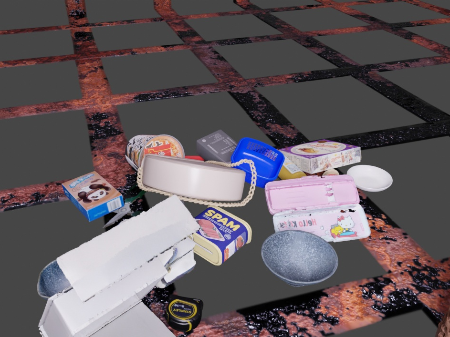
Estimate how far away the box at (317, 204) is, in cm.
93.3
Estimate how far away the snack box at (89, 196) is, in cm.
100.5
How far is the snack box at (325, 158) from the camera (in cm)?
110.5
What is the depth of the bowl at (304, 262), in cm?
80.6
